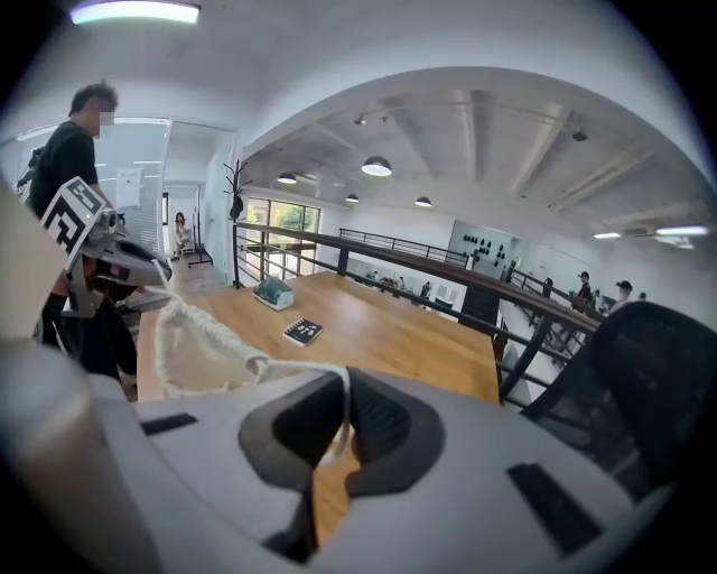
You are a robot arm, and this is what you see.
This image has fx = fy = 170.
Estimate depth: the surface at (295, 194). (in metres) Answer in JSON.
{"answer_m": 5.19}
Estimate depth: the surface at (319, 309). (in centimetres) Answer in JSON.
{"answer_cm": 65}
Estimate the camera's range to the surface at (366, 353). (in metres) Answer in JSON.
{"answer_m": 0.46}
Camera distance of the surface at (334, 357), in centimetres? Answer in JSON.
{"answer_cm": 43}
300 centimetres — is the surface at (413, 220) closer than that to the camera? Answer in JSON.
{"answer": false}
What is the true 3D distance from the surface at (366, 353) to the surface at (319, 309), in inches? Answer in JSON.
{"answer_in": 11}
